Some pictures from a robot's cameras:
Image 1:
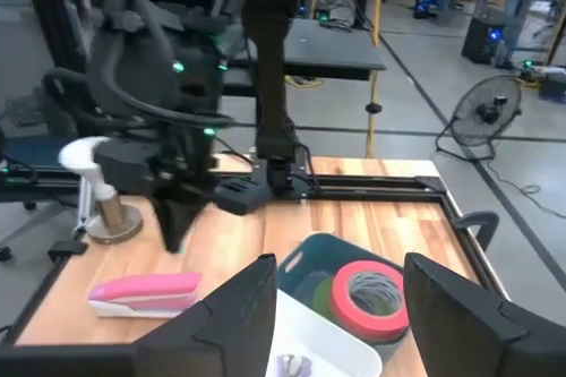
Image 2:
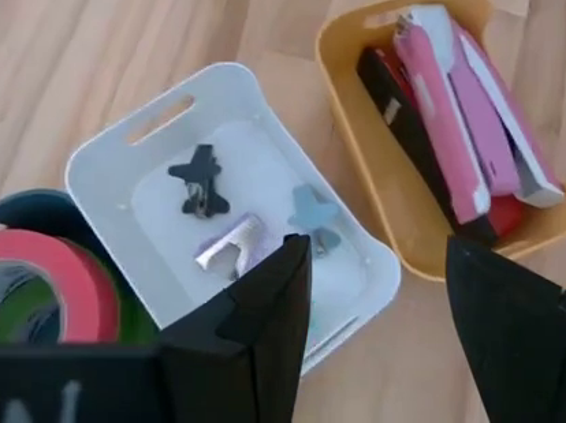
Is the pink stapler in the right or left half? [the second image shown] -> right
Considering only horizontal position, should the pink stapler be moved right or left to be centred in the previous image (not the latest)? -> right
